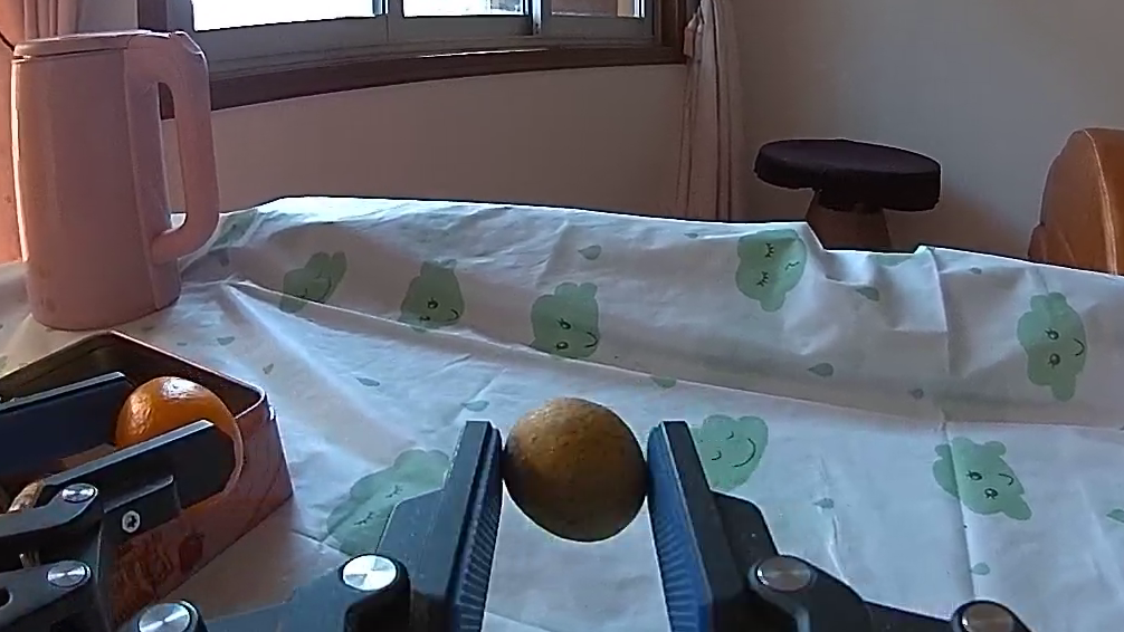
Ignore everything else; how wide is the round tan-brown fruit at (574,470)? ~24mm
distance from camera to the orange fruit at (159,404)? ~154mm
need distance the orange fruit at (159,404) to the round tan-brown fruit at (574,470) ~115mm
